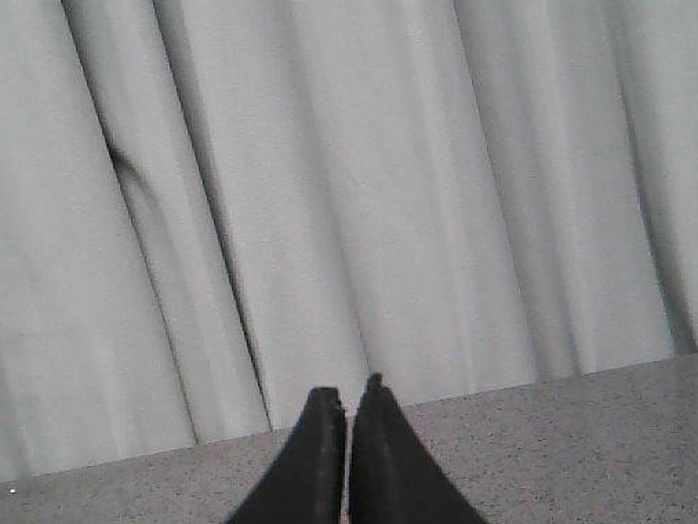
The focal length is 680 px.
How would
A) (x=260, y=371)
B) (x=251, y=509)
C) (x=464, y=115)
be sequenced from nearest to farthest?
(x=251, y=509), (x=464, y=115), (x=260, y=371)

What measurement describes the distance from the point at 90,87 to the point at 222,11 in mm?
146

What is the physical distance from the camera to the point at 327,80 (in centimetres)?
63.8

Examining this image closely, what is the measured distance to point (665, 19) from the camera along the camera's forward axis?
61.3 cm

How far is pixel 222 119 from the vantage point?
0.606m

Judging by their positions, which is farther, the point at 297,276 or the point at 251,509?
the point at 297,276

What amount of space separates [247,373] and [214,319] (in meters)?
0.062

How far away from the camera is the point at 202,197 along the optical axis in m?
0.623

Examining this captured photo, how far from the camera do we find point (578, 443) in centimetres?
53.4

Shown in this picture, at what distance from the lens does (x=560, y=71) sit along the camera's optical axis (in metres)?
0.613

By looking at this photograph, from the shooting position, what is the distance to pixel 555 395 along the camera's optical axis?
0.630 meters

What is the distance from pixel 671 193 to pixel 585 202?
0.300 ft

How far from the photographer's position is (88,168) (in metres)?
0.613

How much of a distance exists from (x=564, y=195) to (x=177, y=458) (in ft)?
1.420

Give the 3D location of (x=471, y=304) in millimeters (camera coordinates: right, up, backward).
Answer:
(114, -39, -634)

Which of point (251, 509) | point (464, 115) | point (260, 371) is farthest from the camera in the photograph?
point (260, 371)

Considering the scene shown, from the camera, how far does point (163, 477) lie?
604mm

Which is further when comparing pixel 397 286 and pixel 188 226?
pixel 397 286

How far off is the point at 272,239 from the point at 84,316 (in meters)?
0.189

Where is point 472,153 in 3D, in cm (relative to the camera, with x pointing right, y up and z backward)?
(11.2, 9.8, -61.3)

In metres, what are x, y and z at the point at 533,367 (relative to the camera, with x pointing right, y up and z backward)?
(0.178, -0.102, -0.663)

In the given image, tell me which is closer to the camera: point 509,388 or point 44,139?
point 44,139

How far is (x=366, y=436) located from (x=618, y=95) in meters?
0.629
